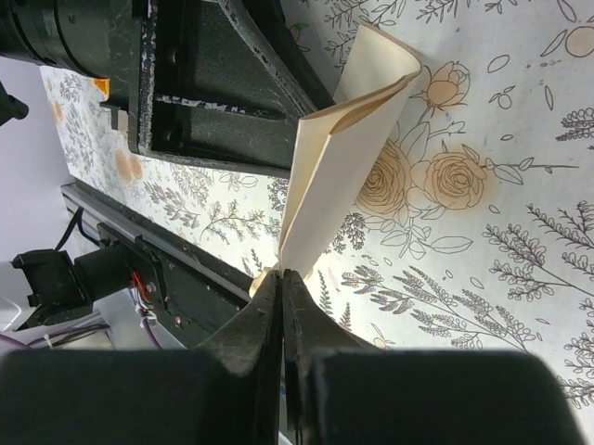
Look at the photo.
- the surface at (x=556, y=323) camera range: 165 mm
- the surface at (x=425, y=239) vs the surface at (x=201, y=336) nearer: the surface at (x=425, y=239)
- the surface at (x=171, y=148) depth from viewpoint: 161 mm
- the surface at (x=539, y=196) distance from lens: 154 mm
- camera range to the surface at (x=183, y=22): 151 mm
